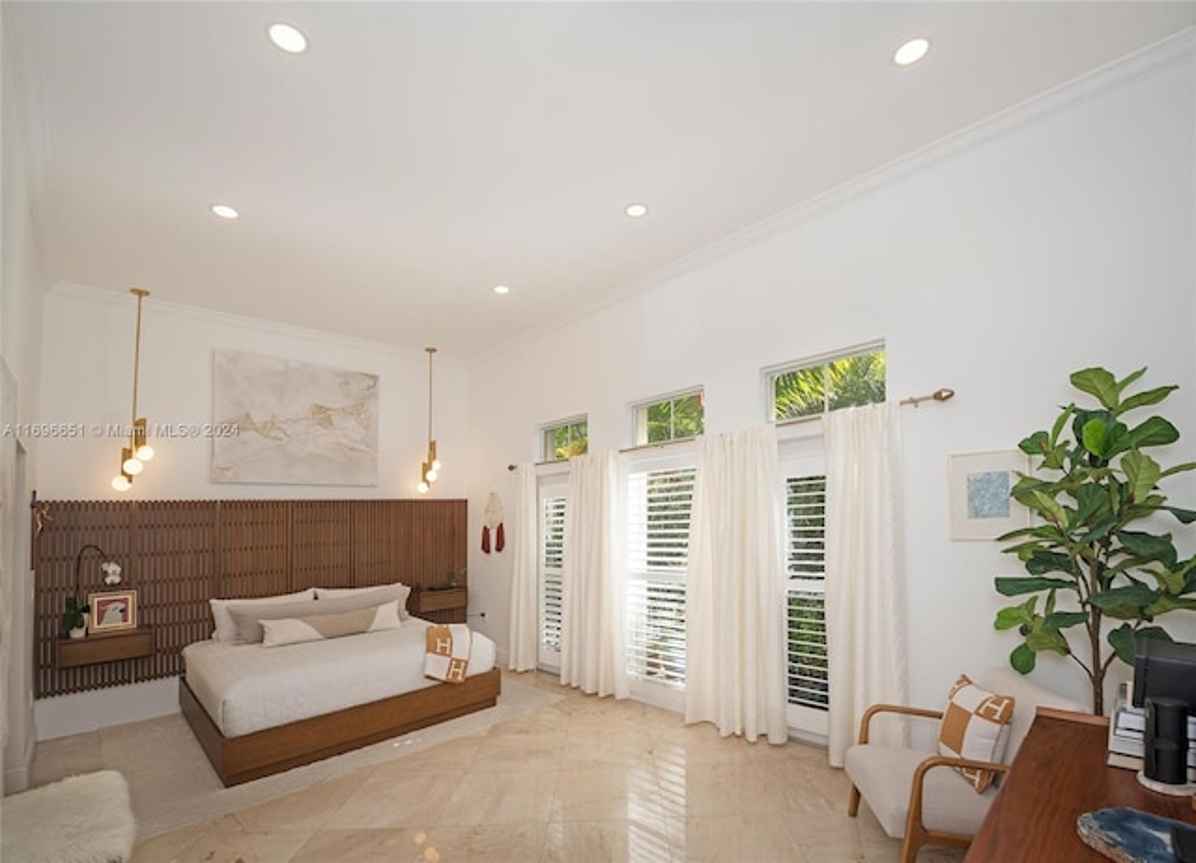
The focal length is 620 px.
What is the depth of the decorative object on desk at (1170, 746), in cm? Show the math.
Endpoints: (1160, 697), (1169, 795)
Physical size: about 28.0 cm
Apparent size = sqrt((1169 - 1160)^2 + (795 - 697)^2) = 98 px
Depth = focal length * physical size / apparent size = 620 * 28.0 / 98 = 177.1 cm
